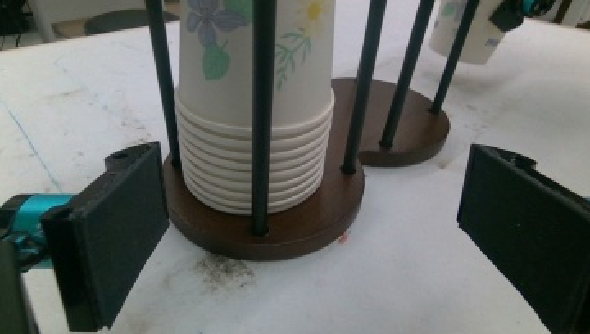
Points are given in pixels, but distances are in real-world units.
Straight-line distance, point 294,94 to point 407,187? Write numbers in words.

four inches

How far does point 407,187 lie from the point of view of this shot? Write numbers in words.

eight inches

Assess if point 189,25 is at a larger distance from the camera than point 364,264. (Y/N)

N

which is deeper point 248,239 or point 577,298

point 248,239

